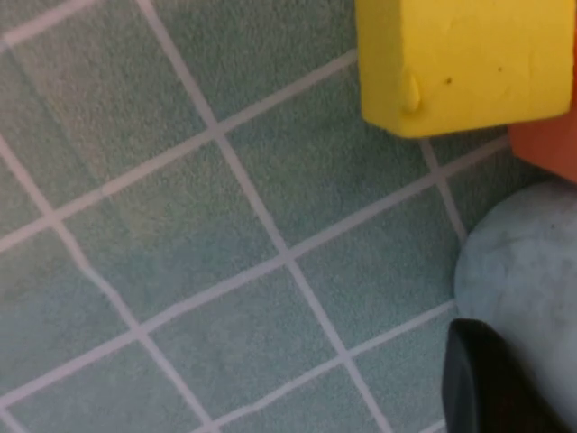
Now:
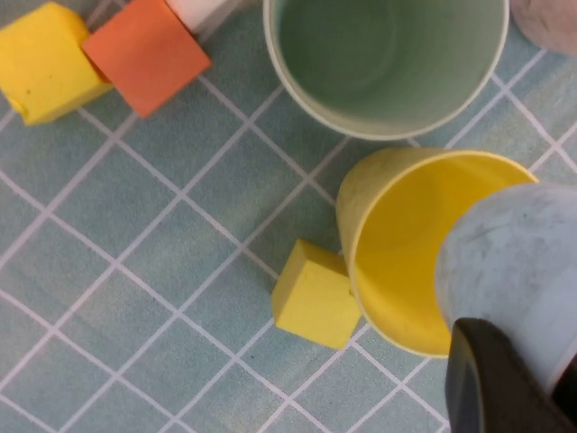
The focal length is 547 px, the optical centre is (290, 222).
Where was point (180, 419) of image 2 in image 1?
out of view
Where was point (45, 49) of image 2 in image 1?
[512, 14]
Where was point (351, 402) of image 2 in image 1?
out of view
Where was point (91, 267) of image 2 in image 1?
[307, 353]
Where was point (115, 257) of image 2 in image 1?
[348, 348]
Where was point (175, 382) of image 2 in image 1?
out of view
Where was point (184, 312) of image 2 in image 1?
out of view
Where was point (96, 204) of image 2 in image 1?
[360, 264]
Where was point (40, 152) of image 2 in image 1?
[317, 160]
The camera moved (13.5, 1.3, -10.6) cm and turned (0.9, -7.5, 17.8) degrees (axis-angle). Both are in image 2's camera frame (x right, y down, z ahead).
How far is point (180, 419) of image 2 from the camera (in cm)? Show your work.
In image 1: out of view, so can't triangulate
Depth by eye ≈ 29.3 cm
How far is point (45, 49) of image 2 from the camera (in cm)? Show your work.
In image 1: (512, 14)
Lens distortion: small
Corrected for the turn = (512, 14) rotated by (-0.9, 7.5, -17.8) degrees = (518, -60)
Shift in x = 518 - 45 = 473 px
Pixels from centre = 518 - 290 = 228 px
Depth = (focal length · move right - pixels from centre · move ahead) / shift = (547 · 13.5 - 228 · (-10.6)) / 473 = (7384.5 - (-2416.8)) / 473 = 9801.3 / 473 = 20.7 cm
